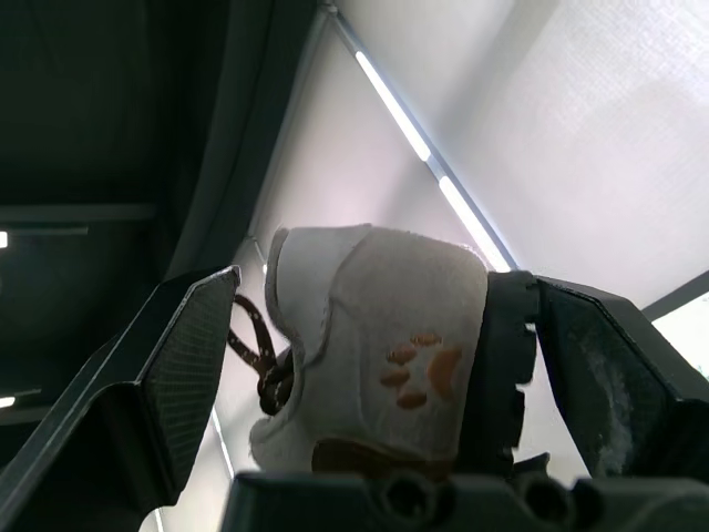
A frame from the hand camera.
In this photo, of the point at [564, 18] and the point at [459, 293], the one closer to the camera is the point at [459, 293].
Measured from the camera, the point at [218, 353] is 3.6 inches away.
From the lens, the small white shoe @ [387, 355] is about 3.3 inches away.
